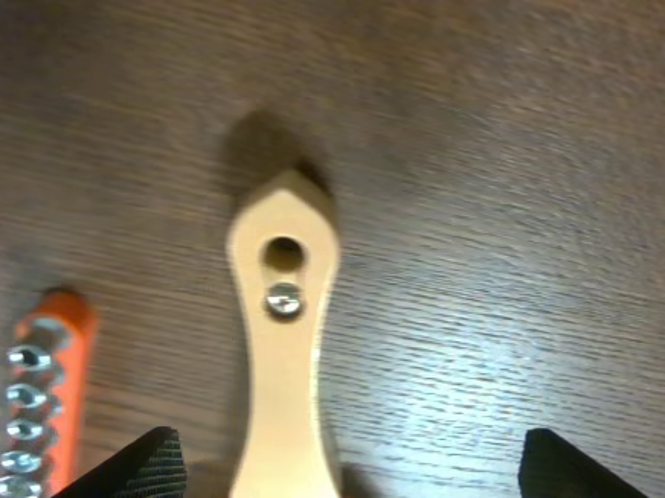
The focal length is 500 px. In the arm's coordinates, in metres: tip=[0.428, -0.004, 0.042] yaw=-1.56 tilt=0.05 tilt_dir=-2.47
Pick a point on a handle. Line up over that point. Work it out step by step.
Handle: pixel (281, 351)
Where the gripper would land: (344, 315)
Offset right in the picture ~ -0.016 m
Offset up in the picture ~ -0.003 m
Picture right, in the arm's axes = (cos(yaw), sin(yaw)) = (cos(-1.56), sin(-1.56)) = (0.011, -1.000)
Picture up, in the arm's axes = (-sin(yaw), cos(yaw)) = (1.000, 0.011)
Move = offset right * picture right + offset up * picture up = -0.016 * (0.011, -1.000) + (-0.003) * (1.000, 0.011) = (-0.003, 0.016) m
New position = tip + move = (0.428, -0.004) + (-0.003, 0.016) = (0.425, 0.012) m
Length of the move = sqrt((-0.003)**2 + 0.016**2) = 0.016 m
Lined up already (within 0.02 m)? 0.016 < 0.02, so yes
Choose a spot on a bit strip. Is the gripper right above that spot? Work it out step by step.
Bit strip: pixel (40, 411)
Where the gripper would land: (344, 315)
Offset right in the picture ~ -0.084 m
Offset up in the picture ~ -0.022 m
Picture right, in the arm's axes = (cos(yaw), sin(yaw)) = (cos(-1.56), sin(-1.56)) = (0.011, -1.000)
Picture up, in the arm's axes = (-sin(yaw), cos(yaw)) = (1.000, 0.011)
Move = offset right * picture right + offset up * picture up = -0.084 * (0.011, -1.000) + (-0.022) * (1.000, 0.011) = (-0.023, 0.084) m
New position = tip + move = (0.428, -0.004) + (-0.023, 0.084) = (0.405, 0.080) m
Length of the move = sqrt((-0.023)**2 + 0.084**2) = 0.087 m
Lined up (within 0.02 m)? 0.087 >= 0.02, so no
